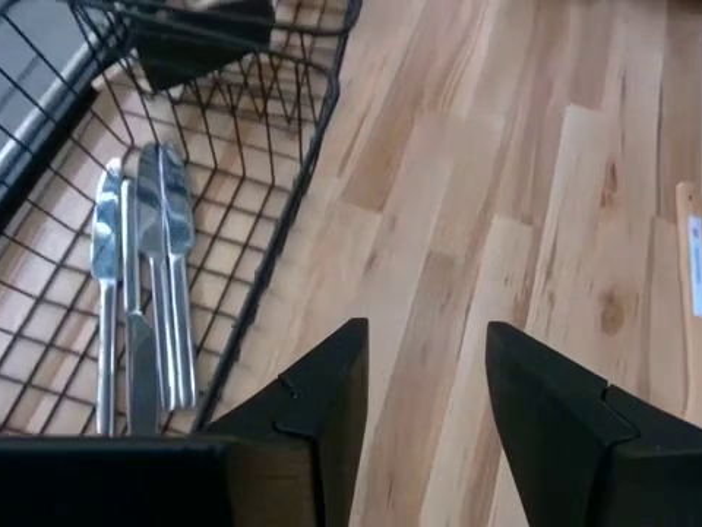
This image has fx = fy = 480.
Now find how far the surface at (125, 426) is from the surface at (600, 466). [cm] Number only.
33.3
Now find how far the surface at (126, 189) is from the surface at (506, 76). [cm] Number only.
36.0
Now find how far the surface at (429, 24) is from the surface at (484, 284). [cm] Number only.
28.7
